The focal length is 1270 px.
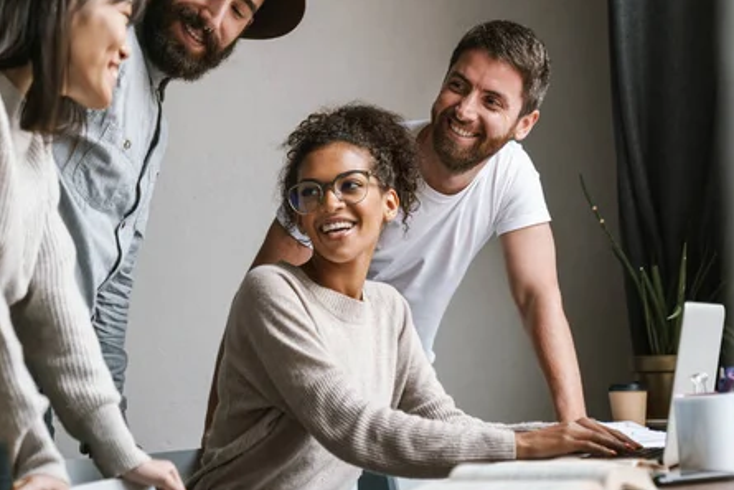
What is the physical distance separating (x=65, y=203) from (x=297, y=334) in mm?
679

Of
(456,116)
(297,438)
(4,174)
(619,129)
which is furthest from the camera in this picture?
(619,129)

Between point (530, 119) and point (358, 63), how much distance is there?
124 cm

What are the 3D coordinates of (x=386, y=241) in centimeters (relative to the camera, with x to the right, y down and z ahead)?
(4, -1, 267)

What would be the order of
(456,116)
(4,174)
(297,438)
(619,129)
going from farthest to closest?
1. (619,129)
2. (456,116)
3. (297,438)
4. (4,174)

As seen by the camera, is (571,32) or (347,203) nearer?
(347,203)

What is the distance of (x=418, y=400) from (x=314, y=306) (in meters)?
0.28

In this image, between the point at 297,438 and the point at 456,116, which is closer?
the point at 297,438

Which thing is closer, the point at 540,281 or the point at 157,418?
the point at 540,281

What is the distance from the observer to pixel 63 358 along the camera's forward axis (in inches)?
58.9

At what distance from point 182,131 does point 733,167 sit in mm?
1658

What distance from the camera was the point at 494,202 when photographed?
283 centimetres

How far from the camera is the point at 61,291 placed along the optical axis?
1524mm

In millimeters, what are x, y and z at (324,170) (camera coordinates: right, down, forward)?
(-71, -123, 2114)

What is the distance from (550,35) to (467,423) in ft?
6.76

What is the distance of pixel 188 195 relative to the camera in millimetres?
3967

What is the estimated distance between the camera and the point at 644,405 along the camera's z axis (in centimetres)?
293

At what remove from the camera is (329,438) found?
1.79 metres

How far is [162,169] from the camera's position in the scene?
3.99 meters

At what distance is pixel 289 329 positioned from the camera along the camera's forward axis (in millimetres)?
1890

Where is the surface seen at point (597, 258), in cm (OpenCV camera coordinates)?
(67, 4, 372)

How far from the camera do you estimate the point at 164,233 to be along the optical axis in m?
3.96

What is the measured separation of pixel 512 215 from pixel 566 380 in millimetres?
409
